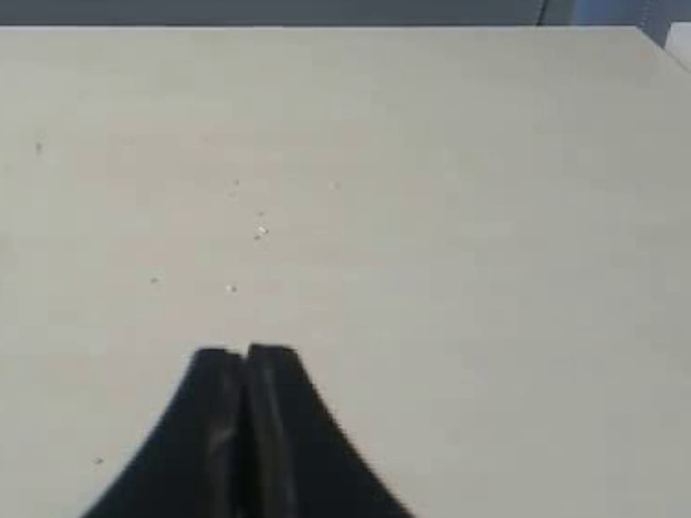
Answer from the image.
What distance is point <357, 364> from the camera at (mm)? 395 millimeters
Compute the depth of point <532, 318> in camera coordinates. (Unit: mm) 430 millimeters
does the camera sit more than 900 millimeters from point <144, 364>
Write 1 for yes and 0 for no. 0
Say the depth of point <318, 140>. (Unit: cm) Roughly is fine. 54 centimeters
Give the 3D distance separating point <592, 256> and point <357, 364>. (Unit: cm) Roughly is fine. 15 centimeters
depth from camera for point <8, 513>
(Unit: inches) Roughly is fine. 13 inches
